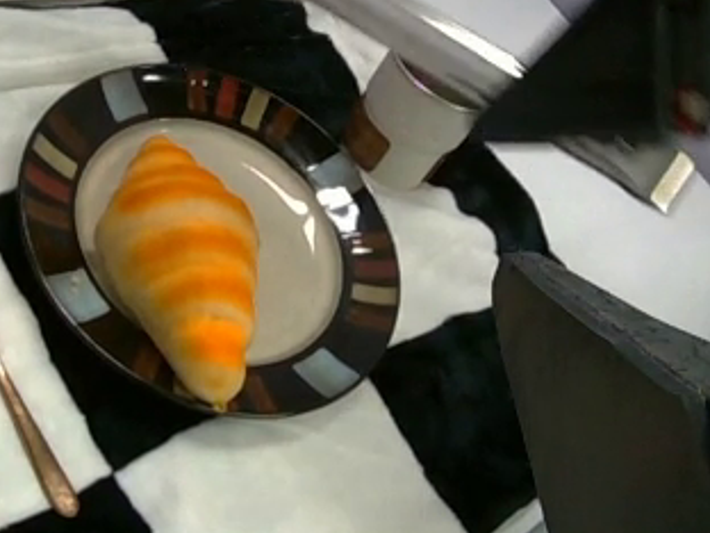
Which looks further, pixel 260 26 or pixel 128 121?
pixel 260 26

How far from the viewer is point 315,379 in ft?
1.512

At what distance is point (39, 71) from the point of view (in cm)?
47.7

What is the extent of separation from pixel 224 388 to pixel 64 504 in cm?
8.4

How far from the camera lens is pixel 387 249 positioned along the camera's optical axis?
0.532 m

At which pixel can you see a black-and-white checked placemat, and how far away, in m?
(328, 527), 0.437 m

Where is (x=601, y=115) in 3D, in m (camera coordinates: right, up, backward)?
(0.098, 0.061, -0.361)

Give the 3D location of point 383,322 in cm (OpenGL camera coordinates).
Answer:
(1.5, -3.0, -50.2)

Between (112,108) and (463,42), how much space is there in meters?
0.204

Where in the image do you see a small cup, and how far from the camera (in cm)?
(415, 112), 54.3 cm

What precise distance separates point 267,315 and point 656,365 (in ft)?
1.280

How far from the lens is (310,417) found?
46.2 centimetres

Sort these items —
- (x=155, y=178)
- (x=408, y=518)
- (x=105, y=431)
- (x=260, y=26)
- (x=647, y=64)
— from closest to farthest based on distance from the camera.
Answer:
(x=647, y=64)
(x=105, y=431)
(x=155, y=178)
(x=408, y=518)
(x=260, y=26)

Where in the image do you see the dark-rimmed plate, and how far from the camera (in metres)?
(362, 276), 0.519 metres

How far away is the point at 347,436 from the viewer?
0.470 m

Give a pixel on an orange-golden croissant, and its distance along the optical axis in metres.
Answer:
(180, 253), 0.414 metres

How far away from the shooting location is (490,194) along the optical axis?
0.625 m

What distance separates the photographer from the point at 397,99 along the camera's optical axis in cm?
54.3

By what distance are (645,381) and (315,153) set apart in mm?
462

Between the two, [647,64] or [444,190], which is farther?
[444,190]

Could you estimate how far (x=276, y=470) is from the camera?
43.6cm
